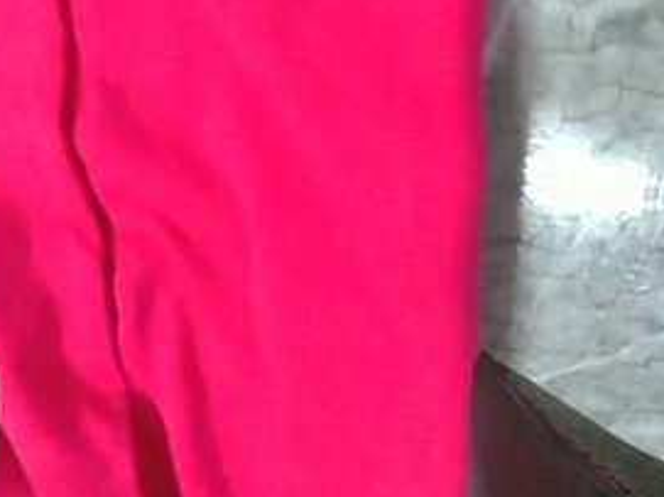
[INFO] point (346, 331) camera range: 23.6 cm
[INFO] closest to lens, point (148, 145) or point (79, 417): point (148, 145)
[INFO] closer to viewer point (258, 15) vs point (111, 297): point (258, 15)
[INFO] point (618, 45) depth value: 18.8 cm
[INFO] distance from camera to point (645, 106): 18.9 cm
